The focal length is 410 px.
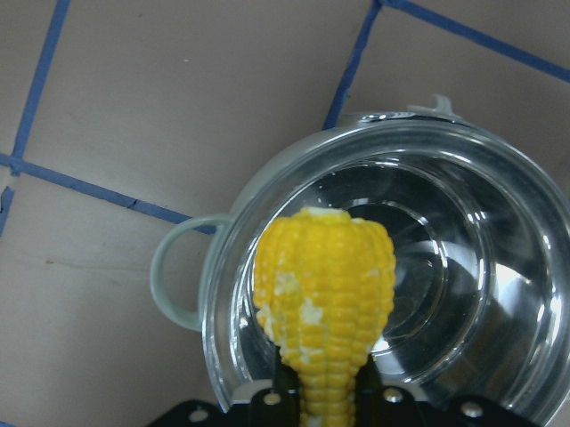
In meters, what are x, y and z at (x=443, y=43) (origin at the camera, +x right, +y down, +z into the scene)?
(0.135, -0.149, 0.356)

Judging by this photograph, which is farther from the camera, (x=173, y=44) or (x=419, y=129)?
(x=173, y=44)

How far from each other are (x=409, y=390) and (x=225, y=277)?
141mm

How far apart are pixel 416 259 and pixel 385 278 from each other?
0.23 metres

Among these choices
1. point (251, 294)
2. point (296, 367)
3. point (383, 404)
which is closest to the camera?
point (383, 404)

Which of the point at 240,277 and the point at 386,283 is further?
the point at 240,277

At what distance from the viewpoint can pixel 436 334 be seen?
1.128 ft

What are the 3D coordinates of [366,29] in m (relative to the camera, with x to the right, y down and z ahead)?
(0.067, -0.158, 0.352)

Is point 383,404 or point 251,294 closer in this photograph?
point 383,404

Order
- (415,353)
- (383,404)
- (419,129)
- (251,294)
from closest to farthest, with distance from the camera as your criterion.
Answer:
1. (383,404)
2. (419,129)
3. (251,294)
4. (415,353)

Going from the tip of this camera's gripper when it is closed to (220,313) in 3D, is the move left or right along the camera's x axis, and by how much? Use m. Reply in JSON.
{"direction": "left", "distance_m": 0.051}

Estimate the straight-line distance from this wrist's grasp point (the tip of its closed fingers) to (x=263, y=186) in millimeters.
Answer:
106

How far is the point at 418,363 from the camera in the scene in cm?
34.2

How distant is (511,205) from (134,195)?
0.29 m

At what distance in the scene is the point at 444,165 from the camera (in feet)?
0.87

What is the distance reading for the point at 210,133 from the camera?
0.36m

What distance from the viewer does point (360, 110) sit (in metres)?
0.36

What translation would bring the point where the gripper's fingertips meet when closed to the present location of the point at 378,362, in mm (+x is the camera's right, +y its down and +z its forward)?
(65, 68, 190)

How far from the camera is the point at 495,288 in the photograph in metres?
0.31

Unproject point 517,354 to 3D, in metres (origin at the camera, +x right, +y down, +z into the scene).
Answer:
(0.159, 0.096, 0.284)

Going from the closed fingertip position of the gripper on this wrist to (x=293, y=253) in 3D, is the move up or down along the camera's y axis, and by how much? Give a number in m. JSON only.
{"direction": "up", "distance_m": 0.045}

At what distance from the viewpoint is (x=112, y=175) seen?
357mm

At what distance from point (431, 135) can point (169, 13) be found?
24.2 cm

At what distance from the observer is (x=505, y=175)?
0.25 metres

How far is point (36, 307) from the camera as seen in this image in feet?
1.21

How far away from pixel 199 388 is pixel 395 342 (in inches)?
7.28

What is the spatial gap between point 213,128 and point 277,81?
0.224 ft
